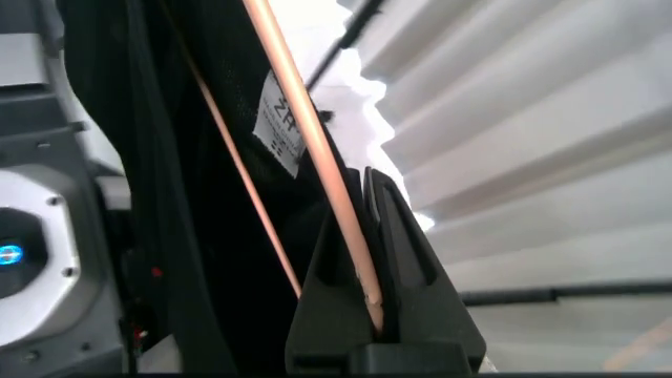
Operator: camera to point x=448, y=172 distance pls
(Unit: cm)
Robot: 117.7 centimeters
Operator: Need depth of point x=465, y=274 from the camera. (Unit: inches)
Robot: 44.8 inches
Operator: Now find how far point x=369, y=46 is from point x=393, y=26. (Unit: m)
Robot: 0.145 meters
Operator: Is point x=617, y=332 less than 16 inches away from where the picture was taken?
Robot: no
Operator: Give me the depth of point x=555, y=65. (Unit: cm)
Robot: 83.7 centimeters
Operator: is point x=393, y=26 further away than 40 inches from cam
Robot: yes
